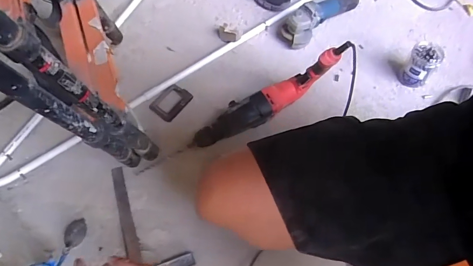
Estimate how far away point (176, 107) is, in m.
0.97
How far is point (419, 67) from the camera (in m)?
0.93
